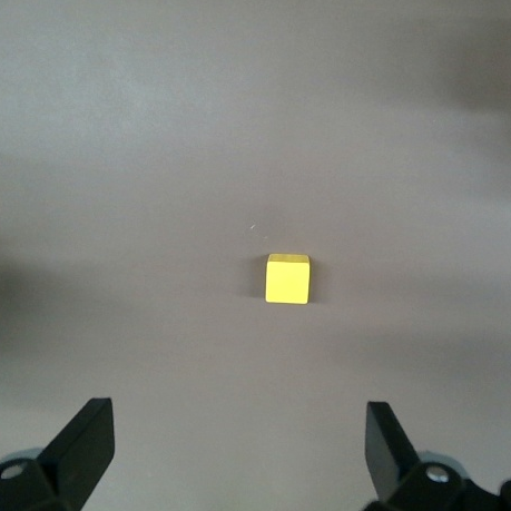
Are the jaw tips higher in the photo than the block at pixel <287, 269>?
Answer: no
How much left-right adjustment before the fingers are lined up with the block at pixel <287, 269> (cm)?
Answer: 3.2 centimeters right
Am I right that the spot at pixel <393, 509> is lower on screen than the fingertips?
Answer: yes
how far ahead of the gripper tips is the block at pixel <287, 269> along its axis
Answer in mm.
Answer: 331 millimeters
